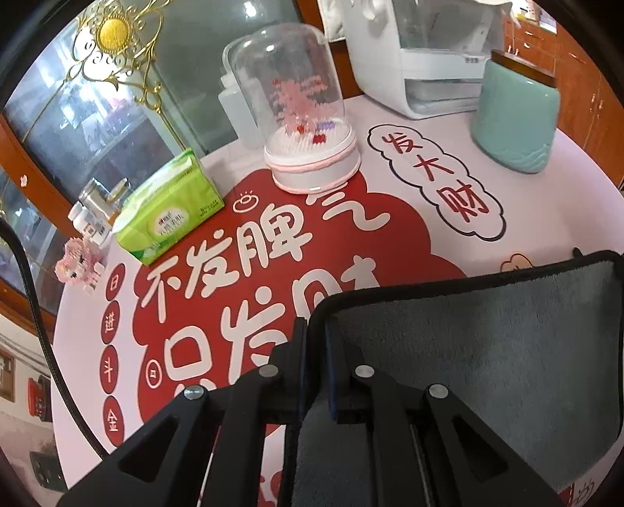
Operator: What's the camera's distance to the spot at <164, 124> in m? Leave out the unit.
Robot: 0.338
Operator: What's the camera's distance to the spot at <397, 130> in m? Leave out the unit.
Robot: 0.280
Operator: What's the camera's distance to the spot at <323, 161> in m? Leave out the unit.
Robot: 0.216
Operator: What's the camera's distance to the spot at <377, 337> in m? Leave out the unit.
Robot: 0.130
Operator: What's the camera's distance to the spot at <395, 207> in m? Leave out the unit.
Robot: 0.214
